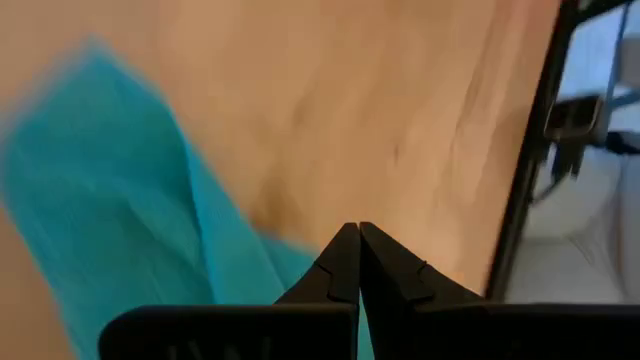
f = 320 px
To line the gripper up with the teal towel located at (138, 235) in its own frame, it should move 112 mm to the left and 32 mm down.
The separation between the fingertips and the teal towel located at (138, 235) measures 131 mm.
